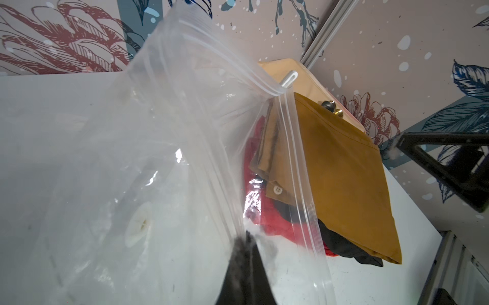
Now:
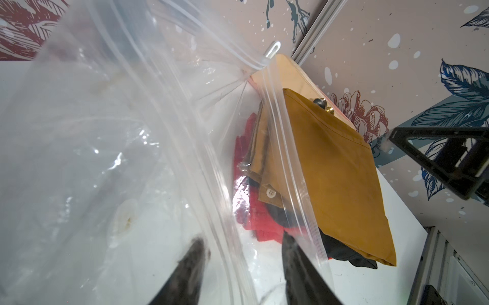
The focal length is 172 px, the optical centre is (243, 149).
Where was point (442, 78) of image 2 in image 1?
[455, 79]
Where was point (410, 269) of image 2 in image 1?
[421, 272]
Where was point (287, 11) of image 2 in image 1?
[296, 17]
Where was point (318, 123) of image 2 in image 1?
[326, 126]
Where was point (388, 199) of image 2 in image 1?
[399, 201]
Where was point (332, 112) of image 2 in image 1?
[341, 114]
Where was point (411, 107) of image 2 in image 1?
[423, 108]
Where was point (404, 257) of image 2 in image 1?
[415, 259]
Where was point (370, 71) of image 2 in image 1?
[380, 73]
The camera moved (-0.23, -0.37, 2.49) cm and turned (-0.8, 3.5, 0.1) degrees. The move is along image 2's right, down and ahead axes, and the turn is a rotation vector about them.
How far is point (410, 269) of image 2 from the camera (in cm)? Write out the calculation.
Match in image 1: (421, 272)
Lens distortion: small, but non-square pixels can throw off triangulation
Depth by eye ≈ 41.5 cm
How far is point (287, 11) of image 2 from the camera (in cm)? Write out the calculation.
Match in image 1: (296, 17)
Lens distortion: small, but non-square pixels can throw off triangulation
Depth by eye ≈ 56.8 cm
